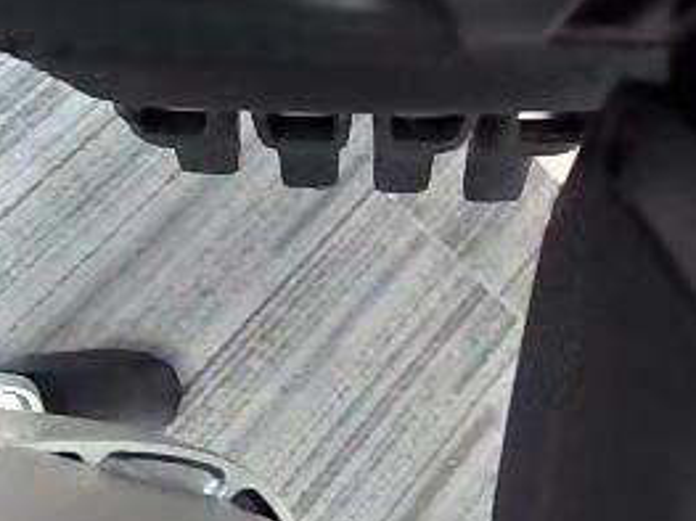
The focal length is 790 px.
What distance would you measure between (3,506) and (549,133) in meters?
0.090

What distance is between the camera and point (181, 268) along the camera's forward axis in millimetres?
590

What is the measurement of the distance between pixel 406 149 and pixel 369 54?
2.48 inches

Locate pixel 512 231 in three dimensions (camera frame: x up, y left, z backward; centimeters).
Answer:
(2.5, -13.8, -65.6)

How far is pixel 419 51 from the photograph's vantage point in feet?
0.196

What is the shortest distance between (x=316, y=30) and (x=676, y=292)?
31 millimetres

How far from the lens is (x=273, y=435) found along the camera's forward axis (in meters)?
0.592

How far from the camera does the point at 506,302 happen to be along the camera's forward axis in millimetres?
647

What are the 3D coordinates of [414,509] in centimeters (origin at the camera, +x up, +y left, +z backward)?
(-19.1, -5.1, -61.0)

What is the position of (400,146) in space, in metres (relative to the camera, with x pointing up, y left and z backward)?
(0.018, -0.008, -0.123)

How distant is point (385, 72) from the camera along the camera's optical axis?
7.3 cm

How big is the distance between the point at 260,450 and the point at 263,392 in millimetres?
42

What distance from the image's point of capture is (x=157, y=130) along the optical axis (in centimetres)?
12.4

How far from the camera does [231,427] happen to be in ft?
1.923

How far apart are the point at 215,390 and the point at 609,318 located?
1.833ft

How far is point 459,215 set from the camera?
0.647m

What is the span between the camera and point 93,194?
582mm
